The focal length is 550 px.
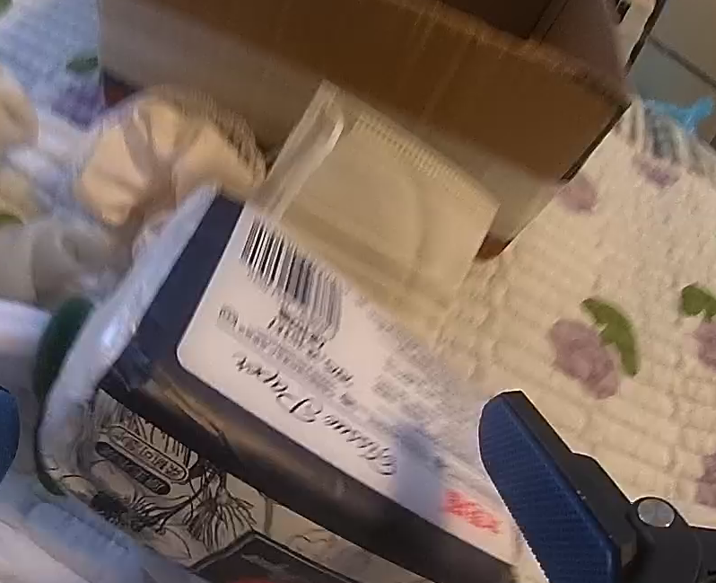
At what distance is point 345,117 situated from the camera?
16.4cm

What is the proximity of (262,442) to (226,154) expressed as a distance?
12.6 cm

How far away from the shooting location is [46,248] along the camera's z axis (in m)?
0.17

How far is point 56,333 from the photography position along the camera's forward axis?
0.457ft

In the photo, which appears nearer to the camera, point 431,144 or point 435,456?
point 435,456

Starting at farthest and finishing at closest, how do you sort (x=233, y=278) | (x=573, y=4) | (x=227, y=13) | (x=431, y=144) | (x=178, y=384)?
(x=573, y=4) > (x=431, y=144) > (x=227, y=13) > (x=233, y=278) > (x=178, y=384)

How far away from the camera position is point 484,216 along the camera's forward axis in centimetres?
20.1

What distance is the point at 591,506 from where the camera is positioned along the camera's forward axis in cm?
7.7

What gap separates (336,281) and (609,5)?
7.96 inches

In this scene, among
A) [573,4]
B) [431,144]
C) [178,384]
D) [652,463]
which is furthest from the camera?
[573,4]

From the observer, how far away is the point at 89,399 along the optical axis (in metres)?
0.08

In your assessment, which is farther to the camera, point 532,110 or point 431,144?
point 431,144

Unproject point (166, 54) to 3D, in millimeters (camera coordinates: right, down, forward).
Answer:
(-77, -97, 202)

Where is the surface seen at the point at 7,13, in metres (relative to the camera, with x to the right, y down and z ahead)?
(-0.204, -0.164, 0.250)

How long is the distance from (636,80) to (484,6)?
1.51 metres

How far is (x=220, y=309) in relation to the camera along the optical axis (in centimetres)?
10.4

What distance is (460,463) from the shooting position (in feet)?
0.43

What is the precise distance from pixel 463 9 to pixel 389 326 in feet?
0.90

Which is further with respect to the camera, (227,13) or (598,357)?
(598,357)

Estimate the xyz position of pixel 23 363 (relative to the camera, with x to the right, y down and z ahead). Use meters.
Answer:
(-0.094, 0.023, 0.136)

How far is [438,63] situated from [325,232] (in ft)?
0.24

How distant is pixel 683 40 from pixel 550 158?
167.0 centimetres

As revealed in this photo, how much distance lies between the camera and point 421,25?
0.17 meters
